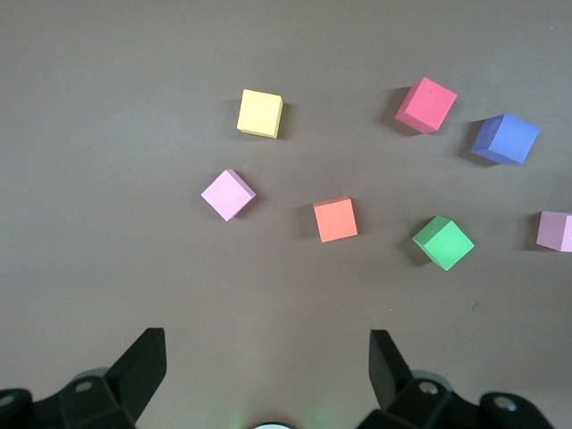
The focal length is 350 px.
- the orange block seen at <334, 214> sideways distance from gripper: 0.08 m right
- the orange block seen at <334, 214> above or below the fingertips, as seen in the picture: above
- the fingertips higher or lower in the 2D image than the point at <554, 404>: higher
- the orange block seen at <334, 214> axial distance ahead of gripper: 0.41 m
